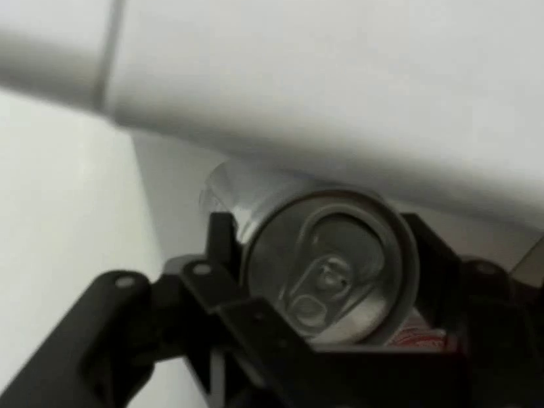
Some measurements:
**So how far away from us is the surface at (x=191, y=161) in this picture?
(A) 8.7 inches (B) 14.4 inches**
(B) 14.4 inches

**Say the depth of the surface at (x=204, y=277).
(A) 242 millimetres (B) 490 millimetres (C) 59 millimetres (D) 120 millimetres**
(D) 120 millimetres

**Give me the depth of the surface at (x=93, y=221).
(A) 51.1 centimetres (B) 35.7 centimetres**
(B) 35.7 centimetres

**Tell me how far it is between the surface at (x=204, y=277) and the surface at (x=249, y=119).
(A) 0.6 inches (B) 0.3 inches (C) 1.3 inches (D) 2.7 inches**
(D) 2.7 inches

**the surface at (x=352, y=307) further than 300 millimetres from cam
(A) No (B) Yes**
(A) No

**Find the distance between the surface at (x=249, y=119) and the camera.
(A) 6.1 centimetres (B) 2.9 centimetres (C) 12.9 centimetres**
(A) 6.1 centimetres

